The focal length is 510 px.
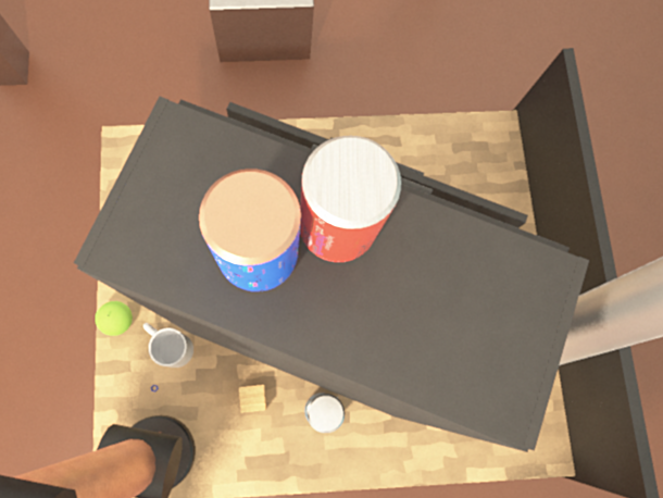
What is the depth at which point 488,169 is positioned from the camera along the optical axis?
1.15m

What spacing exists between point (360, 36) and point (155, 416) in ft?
5.19

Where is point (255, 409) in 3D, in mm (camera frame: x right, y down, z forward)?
(-142, 300, 929)

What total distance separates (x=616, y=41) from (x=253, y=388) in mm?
1952

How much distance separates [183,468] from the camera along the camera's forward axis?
0.90 m

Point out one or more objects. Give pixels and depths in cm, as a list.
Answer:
- can (252, 227): 36.6 cm
- mug (170, 347): 98.5 cm
- cube (252, 398): 93.3 cm

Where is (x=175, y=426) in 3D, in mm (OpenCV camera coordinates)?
(-292, 333, 917)

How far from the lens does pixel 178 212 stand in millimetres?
478

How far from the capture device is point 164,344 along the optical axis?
3.233ft

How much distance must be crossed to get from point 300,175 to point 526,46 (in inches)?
71.92

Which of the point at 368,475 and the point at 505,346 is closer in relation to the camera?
the point at 505,346

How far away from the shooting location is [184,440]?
0.91 m

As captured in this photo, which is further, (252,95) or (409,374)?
(252,95)

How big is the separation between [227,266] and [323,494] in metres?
1.35

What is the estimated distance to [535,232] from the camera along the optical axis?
1123 mm

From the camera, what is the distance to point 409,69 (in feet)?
6.38

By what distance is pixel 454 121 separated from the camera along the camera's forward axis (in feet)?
3.86
